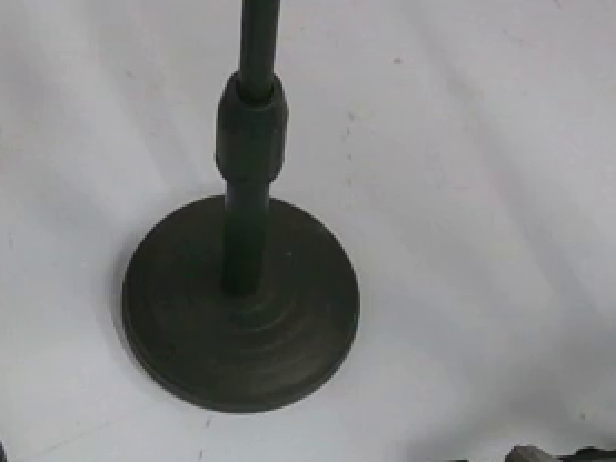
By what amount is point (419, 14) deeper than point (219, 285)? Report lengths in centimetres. by 12.8 centimeters
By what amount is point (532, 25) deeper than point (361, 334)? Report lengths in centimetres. by 11.6 centimeters
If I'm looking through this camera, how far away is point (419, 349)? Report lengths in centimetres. 44.3 centimeters or so.
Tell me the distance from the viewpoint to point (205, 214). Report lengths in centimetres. Estimated at 45.5 centimeters.
